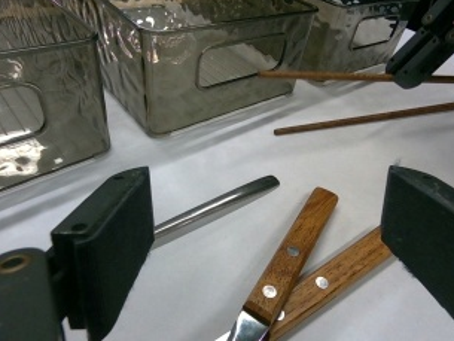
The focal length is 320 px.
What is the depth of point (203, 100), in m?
0.23
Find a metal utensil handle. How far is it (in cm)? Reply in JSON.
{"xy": [267, 298], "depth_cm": 13.2}
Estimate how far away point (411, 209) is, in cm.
8.4
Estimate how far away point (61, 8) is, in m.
0.19
